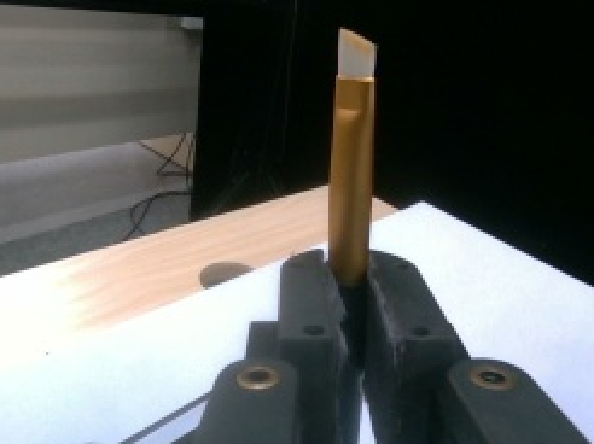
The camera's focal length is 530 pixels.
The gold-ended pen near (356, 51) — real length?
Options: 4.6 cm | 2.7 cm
4.6 cm
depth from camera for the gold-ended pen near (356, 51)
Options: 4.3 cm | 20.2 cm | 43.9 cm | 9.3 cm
9.3 cm
